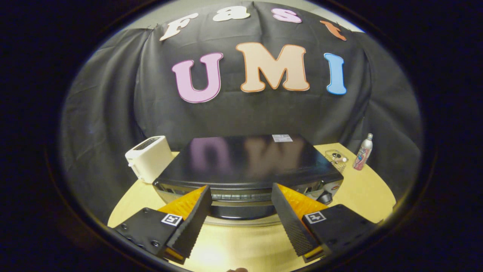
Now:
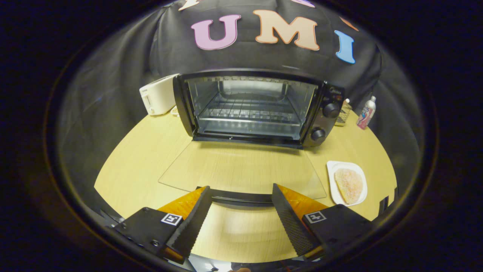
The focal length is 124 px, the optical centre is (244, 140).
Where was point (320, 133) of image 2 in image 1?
hidden
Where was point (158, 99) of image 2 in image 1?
[146, 169]
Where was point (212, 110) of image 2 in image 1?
hidden
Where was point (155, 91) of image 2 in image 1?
[141, 161]
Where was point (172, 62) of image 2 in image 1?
[157, 116]
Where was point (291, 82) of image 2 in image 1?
hidden
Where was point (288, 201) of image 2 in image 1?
on the gripper
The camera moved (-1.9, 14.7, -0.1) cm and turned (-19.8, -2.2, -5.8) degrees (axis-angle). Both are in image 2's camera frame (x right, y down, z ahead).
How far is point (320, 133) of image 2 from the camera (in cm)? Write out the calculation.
Match in image 1: hidden, so can't triangulate
Depth by eye ≈ 23.4 cm
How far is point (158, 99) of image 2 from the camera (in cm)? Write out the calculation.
Match in image 1: (146, 169)
Lens distortion: too large to triangulate
Depth by eye ≈ 38.5 cm
